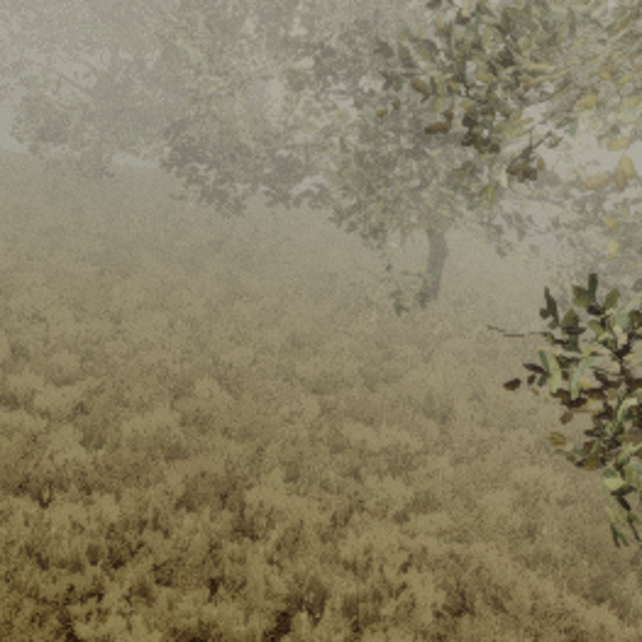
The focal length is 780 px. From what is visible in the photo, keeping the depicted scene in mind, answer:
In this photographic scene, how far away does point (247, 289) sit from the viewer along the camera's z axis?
1726 cm

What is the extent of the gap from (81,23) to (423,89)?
2171cm

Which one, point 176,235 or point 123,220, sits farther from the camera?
point 123,220

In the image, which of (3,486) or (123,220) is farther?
(123,220)

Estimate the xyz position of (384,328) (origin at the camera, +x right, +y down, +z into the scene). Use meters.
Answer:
(1.32, 0.09, 16.09)

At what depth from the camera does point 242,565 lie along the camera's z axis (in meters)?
7.80

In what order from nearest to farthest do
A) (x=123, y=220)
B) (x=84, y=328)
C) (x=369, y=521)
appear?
(x=369, y=521)
(x=84, y=328)
(x=123, y=220)

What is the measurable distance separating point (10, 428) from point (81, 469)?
40.2 inches

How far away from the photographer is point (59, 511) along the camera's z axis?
7.53 m

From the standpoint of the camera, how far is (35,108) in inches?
997

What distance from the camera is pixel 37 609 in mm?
6018

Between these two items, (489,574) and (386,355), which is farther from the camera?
(386,355)

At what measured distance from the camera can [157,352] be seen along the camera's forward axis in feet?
38.0

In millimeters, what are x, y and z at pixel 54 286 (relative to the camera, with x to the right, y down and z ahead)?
(-4831, -677, 14329)

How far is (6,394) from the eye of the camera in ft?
33.9

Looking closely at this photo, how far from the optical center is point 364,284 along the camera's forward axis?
19736mm

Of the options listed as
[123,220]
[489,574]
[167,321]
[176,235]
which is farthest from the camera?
[123,220]

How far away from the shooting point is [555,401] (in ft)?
46.3

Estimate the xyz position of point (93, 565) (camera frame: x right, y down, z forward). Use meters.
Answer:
(-2.12, 2.25, 7.61)

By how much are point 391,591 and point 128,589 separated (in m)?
2.50

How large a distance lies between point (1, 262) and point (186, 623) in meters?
11.1

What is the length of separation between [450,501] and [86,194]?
65.0ft
